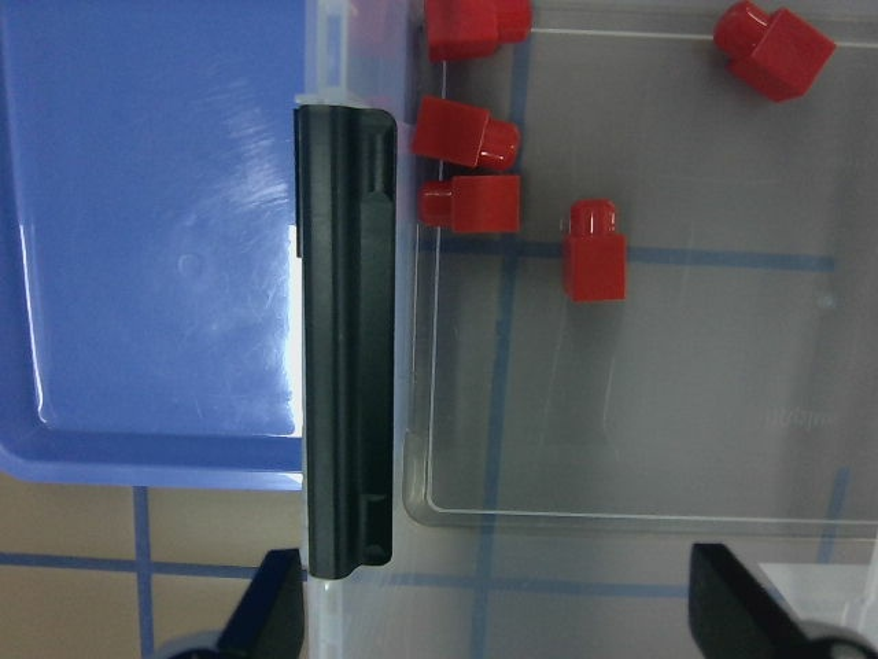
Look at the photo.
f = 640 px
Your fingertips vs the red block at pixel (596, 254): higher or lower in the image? lower
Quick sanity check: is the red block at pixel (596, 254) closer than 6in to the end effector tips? no
